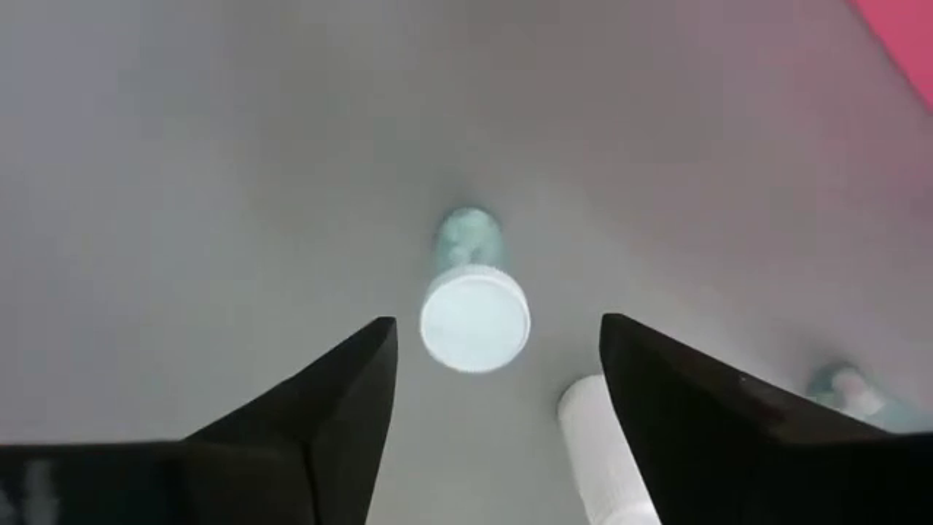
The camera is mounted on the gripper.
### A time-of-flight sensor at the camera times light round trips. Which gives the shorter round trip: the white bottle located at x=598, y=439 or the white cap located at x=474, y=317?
the white cap

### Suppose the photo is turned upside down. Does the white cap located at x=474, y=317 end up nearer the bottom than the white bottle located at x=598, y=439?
yes

